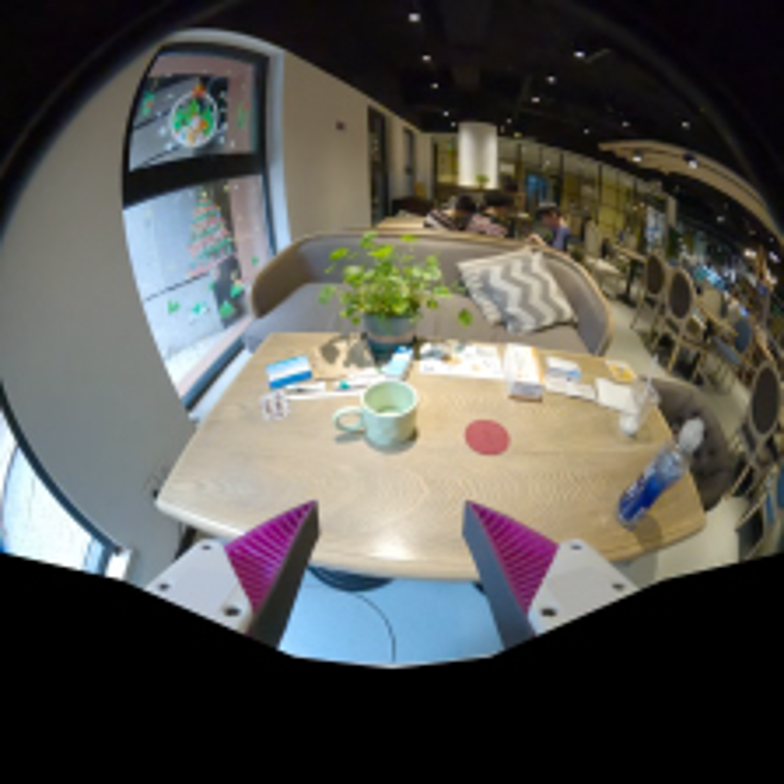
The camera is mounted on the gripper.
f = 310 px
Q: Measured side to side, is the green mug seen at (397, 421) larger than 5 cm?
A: Yes.
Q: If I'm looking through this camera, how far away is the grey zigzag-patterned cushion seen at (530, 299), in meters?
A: About 1.362 m.
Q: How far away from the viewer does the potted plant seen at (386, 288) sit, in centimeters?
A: About 66.9 cm.
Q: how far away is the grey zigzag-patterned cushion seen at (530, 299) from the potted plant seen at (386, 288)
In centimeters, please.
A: About 100.3 cm.
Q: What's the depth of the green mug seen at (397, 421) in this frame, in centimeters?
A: About 52.1 cm.
